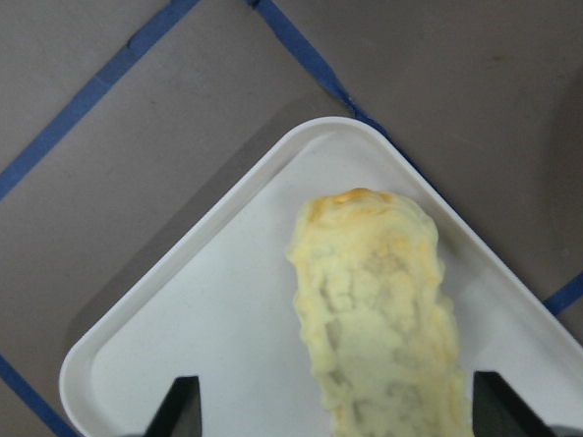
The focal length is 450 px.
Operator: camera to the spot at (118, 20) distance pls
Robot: Around 0.228 metres.
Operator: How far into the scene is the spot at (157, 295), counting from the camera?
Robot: About 0.243 metres.
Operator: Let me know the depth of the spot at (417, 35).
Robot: Roughly 0.216 metres from the viewpoint.
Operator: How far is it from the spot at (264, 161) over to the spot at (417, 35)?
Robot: Looks like 0.095 metres.
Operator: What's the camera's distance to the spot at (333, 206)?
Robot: I'd estimate 0.199 metres.
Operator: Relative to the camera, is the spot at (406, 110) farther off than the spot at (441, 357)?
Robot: yes
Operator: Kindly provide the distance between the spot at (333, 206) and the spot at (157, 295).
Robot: Close to 0.110 metres.
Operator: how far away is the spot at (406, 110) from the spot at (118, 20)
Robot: Approximately 0.150 metres.
